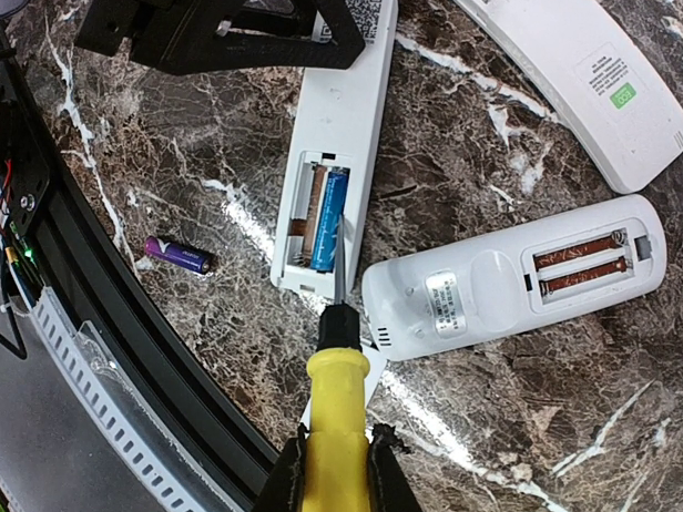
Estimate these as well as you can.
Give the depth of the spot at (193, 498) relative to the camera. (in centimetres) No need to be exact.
21 centimetres

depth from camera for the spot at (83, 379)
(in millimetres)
230 millimetres

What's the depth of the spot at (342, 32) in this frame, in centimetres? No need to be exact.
13 centimetres

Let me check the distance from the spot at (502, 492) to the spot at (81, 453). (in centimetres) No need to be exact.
32 centimetres

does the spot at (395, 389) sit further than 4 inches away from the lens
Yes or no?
Yes

